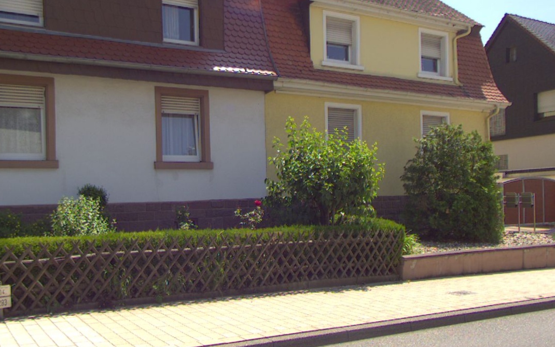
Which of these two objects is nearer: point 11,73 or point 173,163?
point 11,73

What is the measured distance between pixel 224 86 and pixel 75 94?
3583 mm

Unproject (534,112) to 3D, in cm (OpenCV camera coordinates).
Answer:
(1151, -264, 2516)

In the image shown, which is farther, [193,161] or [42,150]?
[193,161]

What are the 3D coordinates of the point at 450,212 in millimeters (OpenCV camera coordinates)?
(4158, 946, 13136)

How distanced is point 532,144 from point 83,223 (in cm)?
2255

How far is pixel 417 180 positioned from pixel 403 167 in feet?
2.44

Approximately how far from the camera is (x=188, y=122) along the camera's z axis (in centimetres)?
1239

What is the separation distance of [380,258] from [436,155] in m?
5.03

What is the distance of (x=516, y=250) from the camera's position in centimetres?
1128

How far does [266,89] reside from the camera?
13.1 meters

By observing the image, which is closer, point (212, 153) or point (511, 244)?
point (511, 244)

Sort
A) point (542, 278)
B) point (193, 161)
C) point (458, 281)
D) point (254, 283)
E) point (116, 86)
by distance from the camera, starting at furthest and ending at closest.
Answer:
point (193, 161) > point (116, 86) > point (542, 278) > point (458, 281) > point (254, 283)

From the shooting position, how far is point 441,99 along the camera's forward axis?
53.9ft

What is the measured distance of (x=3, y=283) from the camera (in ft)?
18.1

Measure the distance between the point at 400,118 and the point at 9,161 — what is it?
1086cm

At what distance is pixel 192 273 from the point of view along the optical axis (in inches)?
277

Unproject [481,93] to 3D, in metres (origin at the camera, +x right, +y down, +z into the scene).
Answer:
(6.32, -2.41, 17.27)

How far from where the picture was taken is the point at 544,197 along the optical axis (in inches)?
809

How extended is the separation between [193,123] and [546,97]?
18609 mm

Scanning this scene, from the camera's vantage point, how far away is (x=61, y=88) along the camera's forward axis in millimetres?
10227

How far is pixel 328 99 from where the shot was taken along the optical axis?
1422 cm

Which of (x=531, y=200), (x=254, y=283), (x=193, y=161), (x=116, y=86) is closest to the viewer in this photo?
(x=254, y=283)
